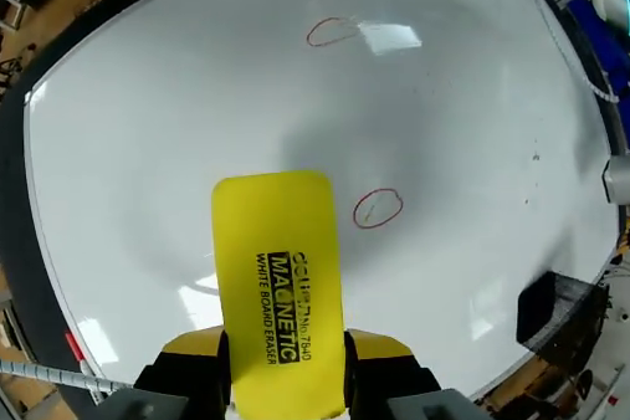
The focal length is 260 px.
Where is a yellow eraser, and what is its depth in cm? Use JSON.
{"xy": [273, 221], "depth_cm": 9.8}
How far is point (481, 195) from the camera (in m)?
0.188
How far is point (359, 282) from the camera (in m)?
0.196
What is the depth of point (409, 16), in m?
0.180
